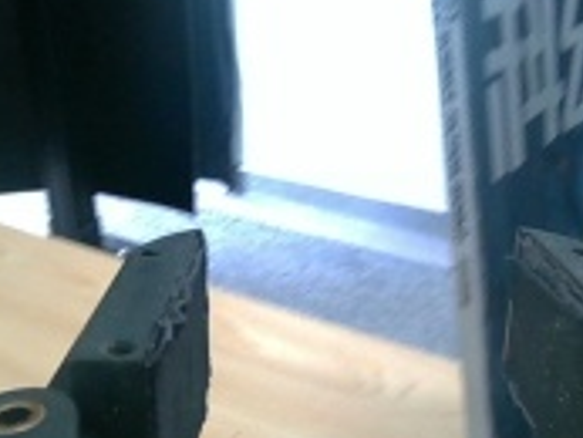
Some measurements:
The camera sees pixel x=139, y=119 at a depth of 1.56 m.
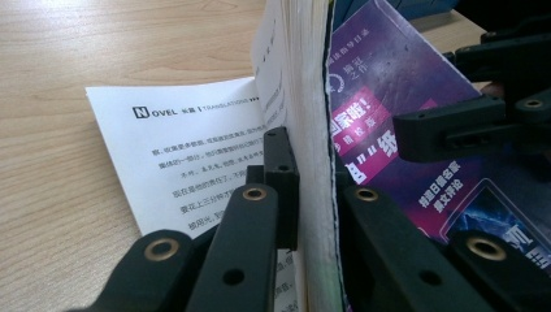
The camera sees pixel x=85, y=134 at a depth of 0.12 m.
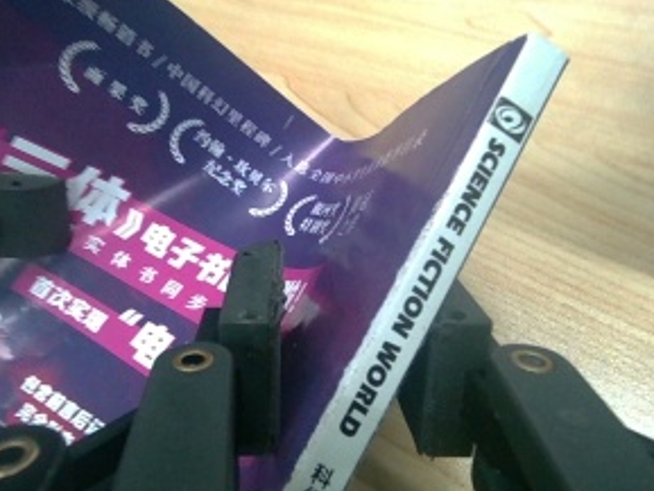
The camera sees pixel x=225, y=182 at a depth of 0.16 m.
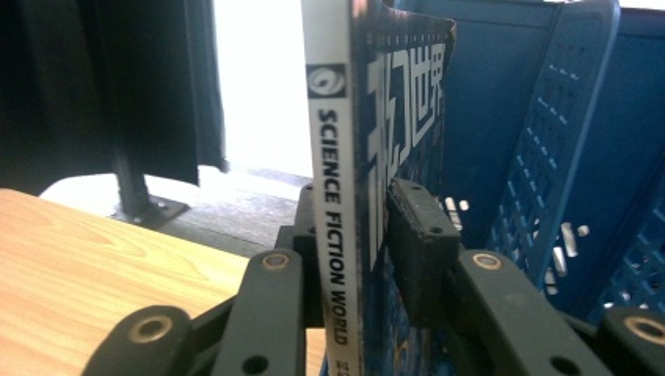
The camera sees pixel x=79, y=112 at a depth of 1.28 m.
